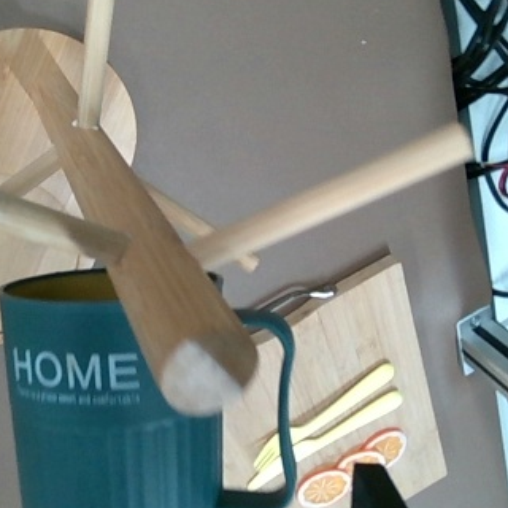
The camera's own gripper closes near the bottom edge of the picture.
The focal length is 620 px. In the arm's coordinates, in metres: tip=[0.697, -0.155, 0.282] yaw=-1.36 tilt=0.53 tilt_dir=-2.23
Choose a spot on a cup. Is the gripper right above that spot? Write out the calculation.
Cup: pixel (124, 496)
Spot straight below the gripper: (135, 414)
Offset right in the picture ≈ -0.007 m
Offset up in the picture ≈ -0.027 m
Picture right, in the arm's axes = (cos(yaw), sin(yaw)) = (cos(-1.36), sin(-1.36)) = (0.209, -0.978)
Picture up, in the arm's axes = (-sin(yaw), cos(yaw)) = (0.978, 0.209)
Move = offset right × picture right + offset up × picture up = -0.007 × (0.209, -0.978) + (-0.027) × (0.978, 0.209) = (-0.028, 0.001) m
Target = tip + move = (0.697, -0.155) + (-0.028, 0.001) = (0.669, -0.154) m
Length of the move = √((-0.028)² + 0.001²) = 0.028 m
Lined up (within 0.02 m)? 0.028 ≥ 0.02, so no
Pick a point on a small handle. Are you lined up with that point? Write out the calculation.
Small handle: pixel (237, 500)
Spot straight below the gripper: (135, 414)
Offset right in the picture ≈ 0.034 m
Offset up in the picture ≈ -0.050 m
Picture right, in the arm's axes = (cos(yaw), sin(yaw)) = (cos(-1.36), sin(-1.36)) = (0.209, -0.978)
Picture up, in the arm's axes = (-sin(yaw), cos(yaw)) = (0.978, 0.209)
Move = offset right × picture right + offset up × picture up = 0.034 × (0.209, -0.978) + (-0.050) × (0.978, 0.209) = (-0.042, -0.044) m
Target = tip + move = (0.697, -0.155) + (-0.042, -0.044) = (0.655, -0.199) m
Length of the move = √((-0.042)² + (-0.044)²) = 0.061 m
Lined up (within 0.02 m)? 0.061 ≥ 0.02, so no
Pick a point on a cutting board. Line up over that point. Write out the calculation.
Cutting board: pixel (353, 330)
Spot straight below the gripper: (135, 414)
Offset right in the picture ≈ 0.249 m
Offset up in the picture ≈ -0.175 m, ignoring height (the point only appears above the landing spot because of the viewpoint)
Picture right, in the arm's axes = (cos(yaw), sin(yaw)) = (cos(-1.36), sin(-1.36)) = (0.209, -0.978)
Picture up, in the arm's axes = (-sin(yaw), cos(yaw)) = (0.978, 0.209)
Move = offset right × picture right + offset up × picture up = 0.249 × (0.209, -0.978) + (-0.175) × (0.978, 0.209) = (-0.119, -0.280) m
Target = tip + move = (0.697, -0.155) + (-0.119, -0.280) = (0.578, -0.435) m
Length of the move = √((-0.119)² + (-0.280)²) = 0.304 m
Lined up before moving (within 0.02 m)? 0.304 ≥ 0.02, so no
